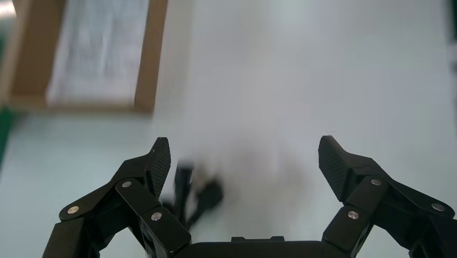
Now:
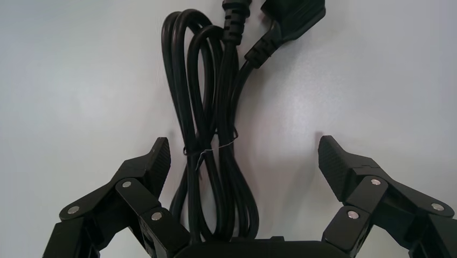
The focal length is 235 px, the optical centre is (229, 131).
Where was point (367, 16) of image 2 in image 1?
[250, 191]
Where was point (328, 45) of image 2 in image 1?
[230, 207]
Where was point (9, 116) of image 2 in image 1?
[41, 248]
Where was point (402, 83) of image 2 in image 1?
[273, 229]
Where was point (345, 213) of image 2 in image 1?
on the gripper
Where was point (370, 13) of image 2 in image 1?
[251, 190]
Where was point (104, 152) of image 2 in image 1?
out of view
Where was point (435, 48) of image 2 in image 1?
[288, 208]
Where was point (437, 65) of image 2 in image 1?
[291, 218]
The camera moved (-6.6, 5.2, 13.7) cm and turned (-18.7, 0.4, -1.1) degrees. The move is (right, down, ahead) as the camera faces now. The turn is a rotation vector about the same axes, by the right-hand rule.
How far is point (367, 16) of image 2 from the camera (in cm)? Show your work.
Same point in image 1: (250, 191)
Lens distortion: small
Without the rotation = (250, 191) rotated by (18.7, -0.4, 1.1) degrees = (247, 113)
Shift in x = 247 - 367 = -120 px
Pixels from centre = 247 - 229 = 18 px
Depth = (focal length * move right - pixels from centre * move ahead) / shift = (235 * (-6.6) - 18 * 13.7) / (-120) = (-1551 - 246.6) / (-120) = -1797.6 / (-120) = 15.0 cm
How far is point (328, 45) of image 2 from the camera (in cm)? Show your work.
Same point in image 1: (230, 207)
Lens distortion: small
Without the rotation = (230, 207) rotated by (18.7, -0.4, 1.1) degrees = (228, 128)
Shift in x = 228 - 328 = -100 px
Pixels from centre = 228 - 229 = -1 px
Depth = (focal length * move right - pixels from centre * move ahead) / shift = (235 * (-6.6) - (-1) * 13.7) / (-100) = (-1551 - (-13.7)) / (-100) = -1537.3 / (-100) = 15.4 cm
